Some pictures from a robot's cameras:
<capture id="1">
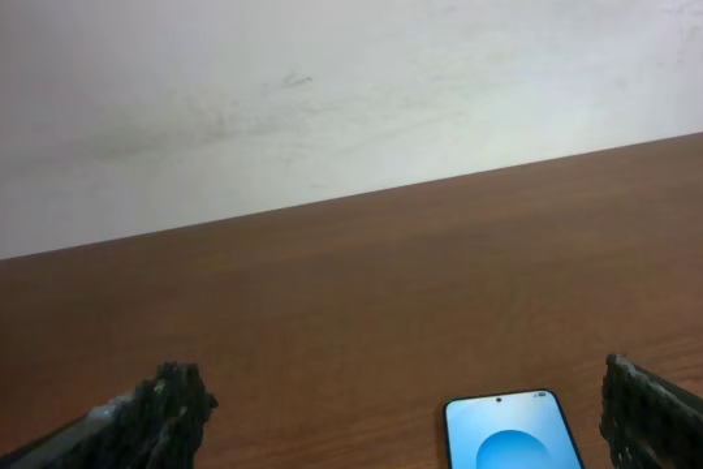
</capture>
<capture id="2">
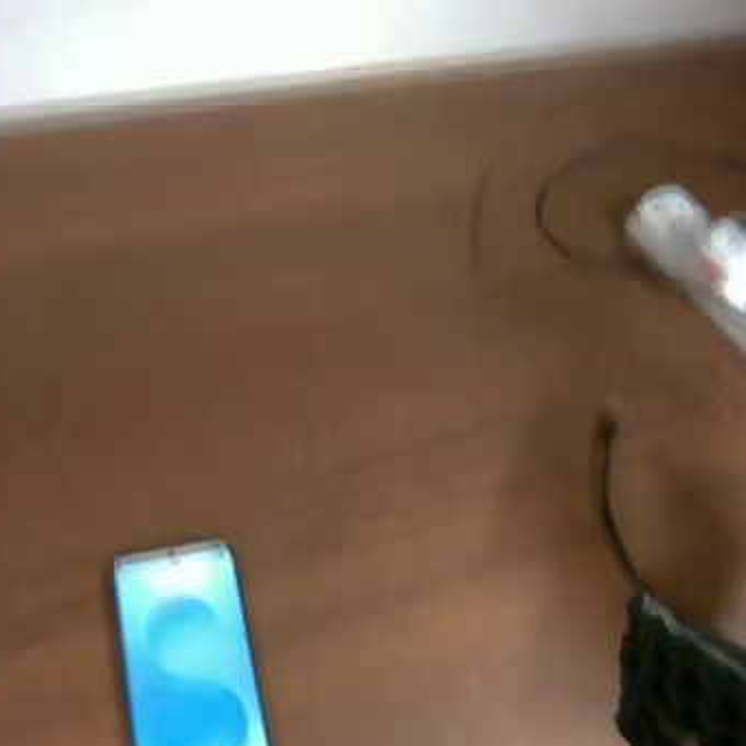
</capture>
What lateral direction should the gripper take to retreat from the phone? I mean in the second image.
right
